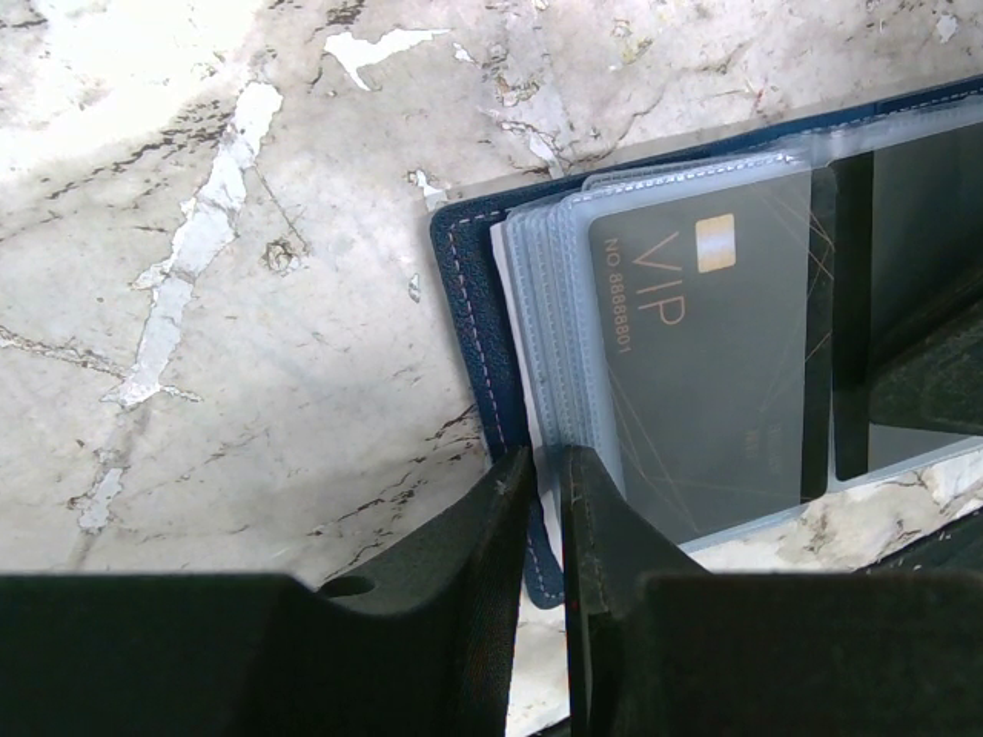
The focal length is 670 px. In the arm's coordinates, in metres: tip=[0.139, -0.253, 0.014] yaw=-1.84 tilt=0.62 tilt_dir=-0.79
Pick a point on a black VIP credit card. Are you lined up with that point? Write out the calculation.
Black VIP credit card: at (713, 280)
Spot straight below the gripper: (536, 447)
Error right in the image ≈ 0.037 m
Error up in the image ≈ 0.039 m
Image right, in the arm's axes = (cos(yaw), sin(yaw)) = (cos(-1.84), sin(-1.84)) = (-0.266, -0.964)
Image up, in the arm's axes = (-sin(yaw), cos(yaw)) = (0.964, -0.266)
Move = error right × image right + error up × image up = 0.037 × (-0.266, -0.964) + 0.039 × (0.964, -0.266) = (0.028, -0.046) m
New position = tip + move = (0.139, -0.253) + (0.028, -0.046) = (0.167, -0.299) m
Distance to move = √(0.028² + (-0.046)²) = 0.054 m
Lined up (within 0.02 m)? 0.054 ≥ 0.02, so no
